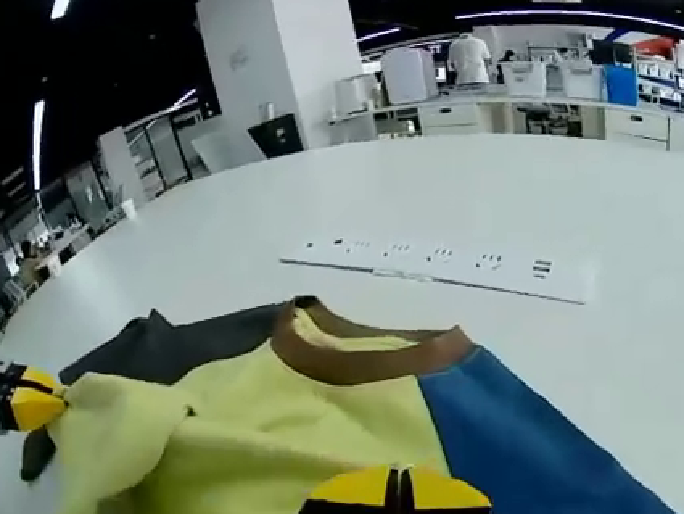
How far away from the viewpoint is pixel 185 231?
0.652m

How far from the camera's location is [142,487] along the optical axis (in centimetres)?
11.8

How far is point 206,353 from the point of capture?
0.245 metres

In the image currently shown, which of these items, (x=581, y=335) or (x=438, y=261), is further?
(x=438, y=261)

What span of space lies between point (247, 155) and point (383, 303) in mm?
1864

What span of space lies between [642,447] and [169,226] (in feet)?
2.950

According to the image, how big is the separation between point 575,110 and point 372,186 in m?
4.098

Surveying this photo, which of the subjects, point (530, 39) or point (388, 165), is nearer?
point (388, 165)

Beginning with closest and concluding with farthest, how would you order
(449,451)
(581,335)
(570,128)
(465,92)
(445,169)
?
1. (449,451)
2. (581,335)
3. (445,169)
4. (465,92)
5. (570,128)

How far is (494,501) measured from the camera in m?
0.096

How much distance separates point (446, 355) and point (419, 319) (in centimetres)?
5.1

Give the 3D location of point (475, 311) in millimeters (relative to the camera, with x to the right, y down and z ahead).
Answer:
(88, 35, 210)

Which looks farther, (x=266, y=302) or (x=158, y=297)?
(x=158, y=297)

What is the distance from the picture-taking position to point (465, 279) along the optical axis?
242 millimetres

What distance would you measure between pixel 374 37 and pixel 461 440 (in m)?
6.734

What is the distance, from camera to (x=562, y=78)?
1514mm

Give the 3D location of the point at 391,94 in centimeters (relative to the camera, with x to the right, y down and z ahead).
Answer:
(29.7, -112.5, 212.0)

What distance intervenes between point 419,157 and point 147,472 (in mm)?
633

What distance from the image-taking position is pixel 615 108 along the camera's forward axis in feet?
4.188

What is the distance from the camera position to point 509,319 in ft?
0.633

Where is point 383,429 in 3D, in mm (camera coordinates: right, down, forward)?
(18, 80, 143)

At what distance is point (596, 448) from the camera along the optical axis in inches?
3.90

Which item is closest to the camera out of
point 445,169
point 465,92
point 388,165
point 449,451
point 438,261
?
point 449,451
